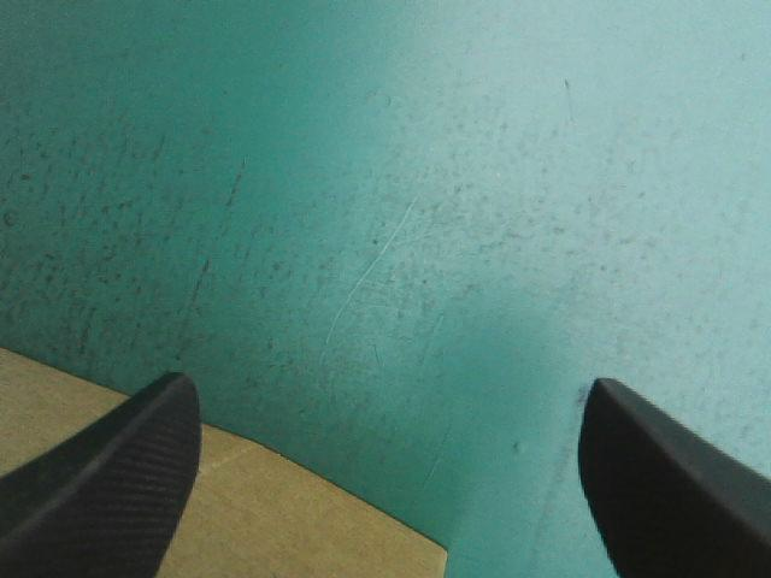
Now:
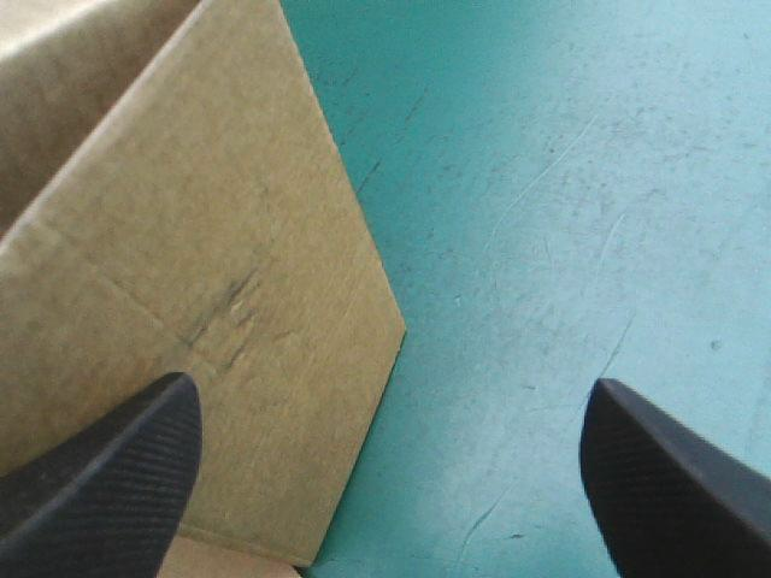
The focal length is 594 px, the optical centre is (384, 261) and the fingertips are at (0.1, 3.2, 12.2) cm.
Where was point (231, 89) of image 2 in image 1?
out of view
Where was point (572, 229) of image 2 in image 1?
[398, 333]
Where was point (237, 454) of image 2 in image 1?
out of view
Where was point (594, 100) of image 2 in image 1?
[413, 177]
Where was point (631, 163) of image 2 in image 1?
[450, 254]
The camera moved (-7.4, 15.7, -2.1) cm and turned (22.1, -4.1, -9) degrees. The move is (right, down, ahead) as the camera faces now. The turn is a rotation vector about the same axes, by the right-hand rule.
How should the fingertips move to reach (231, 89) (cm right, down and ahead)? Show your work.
Match in image 1: out of view, so can't triangulate
Depth ≈ 11.6 cm
Right of the camera = (x − centre x) × depth / focal length = (231 − 384) × 11.6 / 594 = -3.0 cm
Down from the camera = (y − centre y) × depth / focal length = (89 − 261) × 11.6 / 594 = -3.4 cm
Offset = (right, down, depth) − fingertips = (-3.0, -3.4, 11.6) − (0.1, 3.2, 12.2) = (-3.1, -6.6, -0.6) cm
Between the fingers? no
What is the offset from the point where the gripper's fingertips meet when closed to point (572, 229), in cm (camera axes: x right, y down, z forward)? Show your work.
Match in image 1: (398, 333)
Lens distortion: small
Without the rotation = (398, 333) rotated by (-22.1, 4.1, 9) degrees = (413, 596)
Shift in y = 596 − 229 = 367 px
Pixels from centre = 596 − 261 = 335 px
Depth = (focal length × move down − pixels from centre × move ahead) / shift = (594 × 15.7 − 335 × (-2.1)) / 367 = (9325.8 − (-703.5)) / 367 = 10029.3 / 367 = 27.3 cm
Right of the camera = (x − centre x) × depth / focal length = (572 − 384) × 27.3 / 594 = 8.6 cm
Down from the camera = (y − centre y) × depth / focal length = (229 − 261) × 27.3 / 594 = -1.5 cm
Offset = (right, down, depth) − fingertips = (8.6, -1.5, 27.3) − (0.1, 3.2, 12.2) = (8.5, -4.7, 15.1) cm
Between the fingers? no
